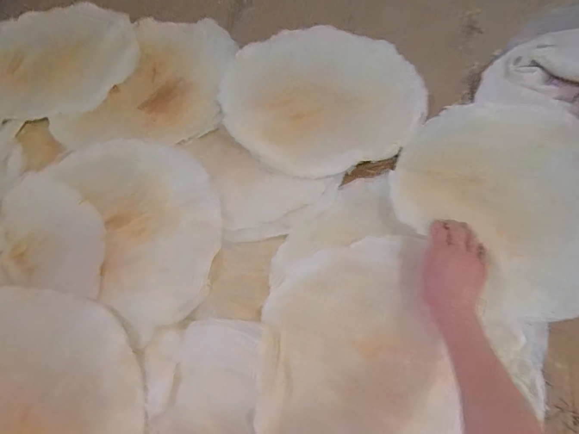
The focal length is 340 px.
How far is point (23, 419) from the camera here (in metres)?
0.375

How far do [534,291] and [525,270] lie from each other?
0.097ft

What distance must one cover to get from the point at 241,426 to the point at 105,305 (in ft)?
0.766

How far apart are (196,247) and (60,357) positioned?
0.207 m

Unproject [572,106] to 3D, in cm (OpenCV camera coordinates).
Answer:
(43.9, -17.1, 52.7)

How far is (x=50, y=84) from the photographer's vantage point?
0.604m

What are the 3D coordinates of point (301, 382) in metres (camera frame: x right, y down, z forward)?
(0.015, 0.206, 0.424)

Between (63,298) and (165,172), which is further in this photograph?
(165,172)

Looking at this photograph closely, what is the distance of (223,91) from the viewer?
583 mm

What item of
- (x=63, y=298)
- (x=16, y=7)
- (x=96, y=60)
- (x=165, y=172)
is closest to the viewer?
(x=63, y=298)

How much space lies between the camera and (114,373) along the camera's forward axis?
414mm

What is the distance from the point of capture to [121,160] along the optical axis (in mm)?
543

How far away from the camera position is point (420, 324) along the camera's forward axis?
1.454ft

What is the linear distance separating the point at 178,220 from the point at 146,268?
0.080 metres

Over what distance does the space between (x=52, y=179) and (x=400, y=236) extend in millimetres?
533

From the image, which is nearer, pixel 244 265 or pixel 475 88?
pixel 244 265

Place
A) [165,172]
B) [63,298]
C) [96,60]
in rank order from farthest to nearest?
1. [96,60]
2. [165,172]
3. [63,298]

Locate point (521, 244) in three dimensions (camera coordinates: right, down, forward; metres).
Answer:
(0.333, 0.040, 0.489)

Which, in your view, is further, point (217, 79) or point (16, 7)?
point (16, 7)

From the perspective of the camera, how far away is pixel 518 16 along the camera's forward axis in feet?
2.038

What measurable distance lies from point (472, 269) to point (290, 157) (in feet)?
0.992

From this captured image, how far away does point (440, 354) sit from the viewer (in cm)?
42.8

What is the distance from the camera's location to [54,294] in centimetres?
45.5
